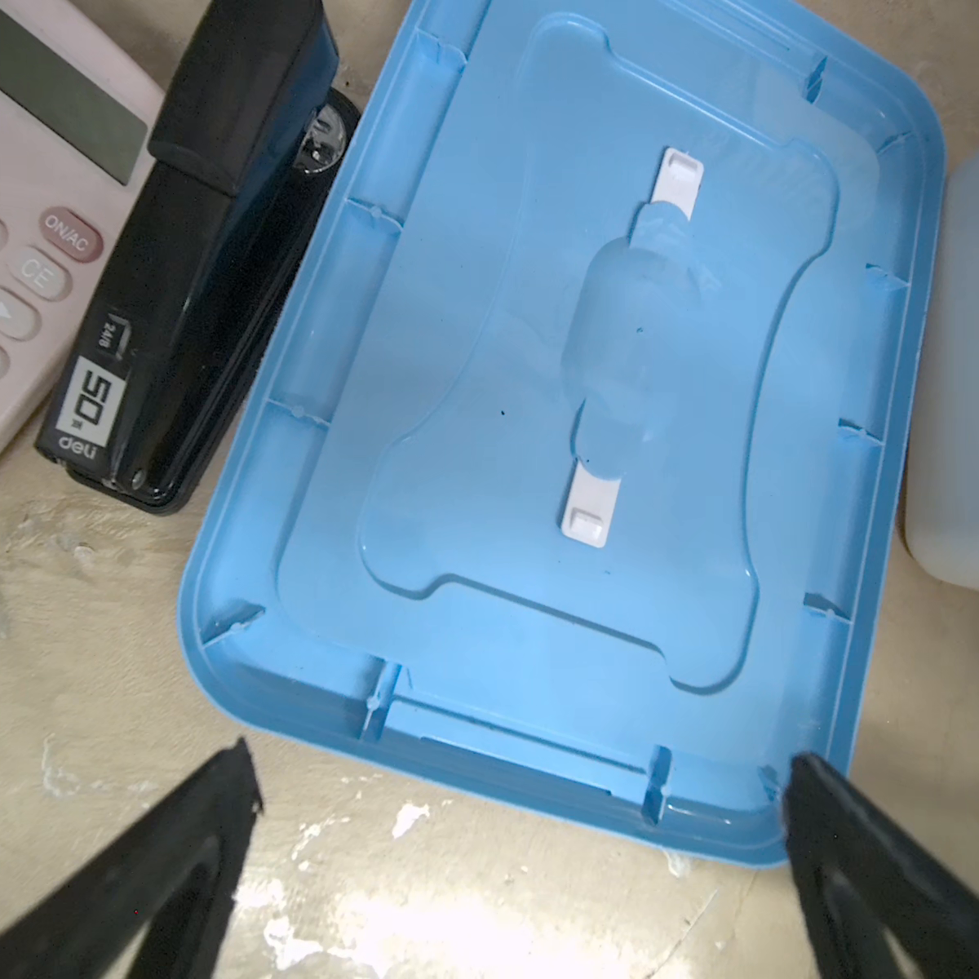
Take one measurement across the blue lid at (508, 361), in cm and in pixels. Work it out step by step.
Physical size ≈ 25.6 cm
Edge pixels: (289, 299), (900, 472)
Size in pixels = √((900 - 289)² + (472 - 299)²) = 635 px
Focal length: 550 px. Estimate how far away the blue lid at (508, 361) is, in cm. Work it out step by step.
Distance from the camera = focal length · physical size / size in pixels = 550 · 25.6 / 635 = 22.2 cm
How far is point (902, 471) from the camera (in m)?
0.25
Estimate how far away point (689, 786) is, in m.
0.21
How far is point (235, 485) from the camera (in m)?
0.18
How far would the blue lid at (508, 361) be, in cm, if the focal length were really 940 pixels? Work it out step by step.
Distance from the camera = focal length · physical size / size in pixels = 940 · 25.6 / 635 = 37.9 cm
